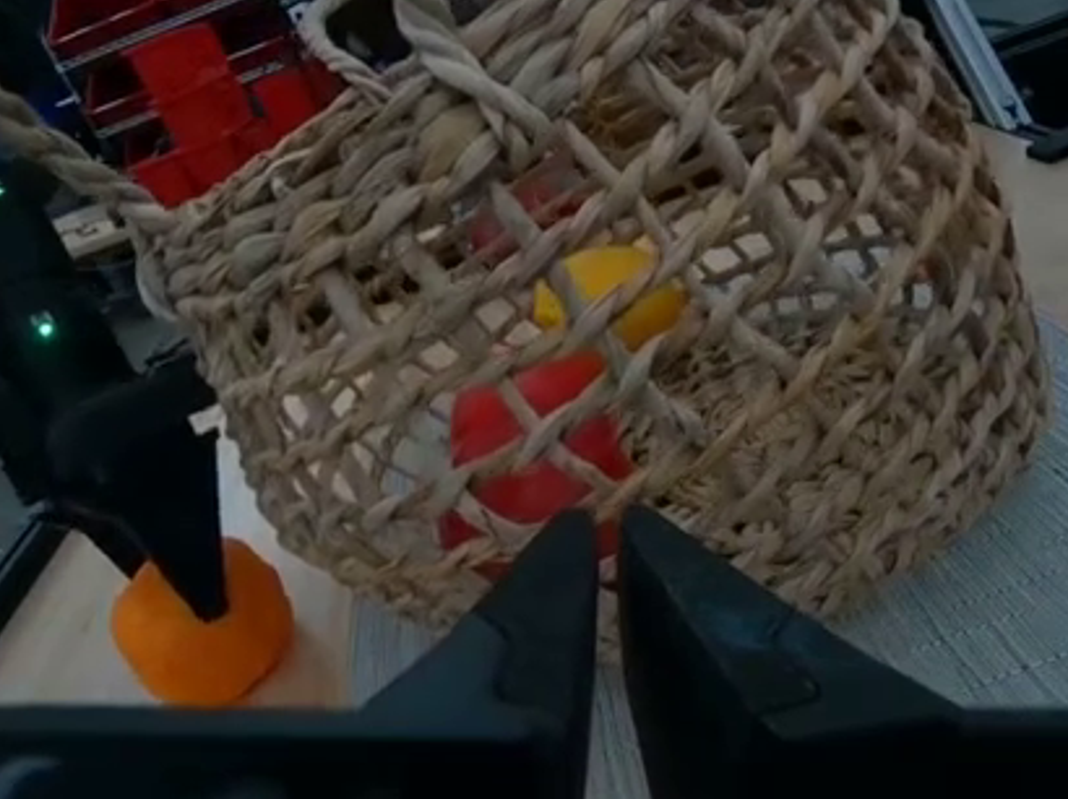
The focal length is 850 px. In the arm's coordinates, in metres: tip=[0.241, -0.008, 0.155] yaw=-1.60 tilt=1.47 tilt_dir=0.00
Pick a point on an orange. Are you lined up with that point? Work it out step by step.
Orange: at (201, 646)
Spot straight below the gripper: below the image
Error right in the image ~ -0.207 m
Error up in the image ~ 0.187 m
Image right, in the arm's axes = (cos(yaw), sin(yaw)) = (cos(-1.60), sin(-1.60)) = (-0.029, -1.000)
Image up, in the arm's axes = (-sin(yaw), cos(yaw)) = (1.000, -0.029)
Move = error right * image right + error up * image up = -0.207 * (-0.029, -1.000) + 0.187 * (1.000, -0.029) = (0.193, 0.202) m
Target = tip + move = (0.241, -0.008) + (0.193, 0.202) = (0.434, 0.194) m
Distance to move = sqrt(0.193**2 + 0.202**2) = 0.279 m
Lined up (within 0.02 m)? 0.279 >= 0.02, so no
